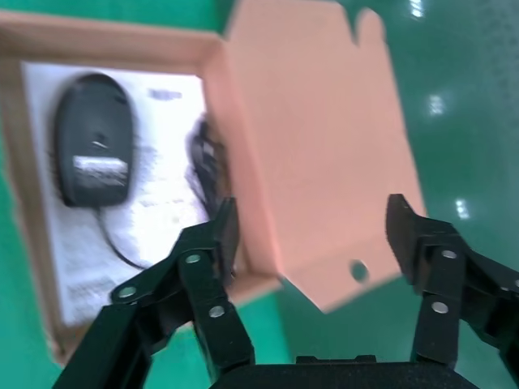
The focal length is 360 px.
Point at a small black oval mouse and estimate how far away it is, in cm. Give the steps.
Pixel: (92, 119)
Endpoints: (91, 74), (96, 207)
Apparent span = √((96 - 91)² + (207 - 74)²) = 133 px
Physical span ≈ 10.6 cm
Depth = focal length · physical span / apparent span = 360 · 10.6 / 133 = 28.7 cm
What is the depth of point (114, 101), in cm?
28.2
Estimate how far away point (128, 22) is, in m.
0.334
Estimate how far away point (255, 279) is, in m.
0.307
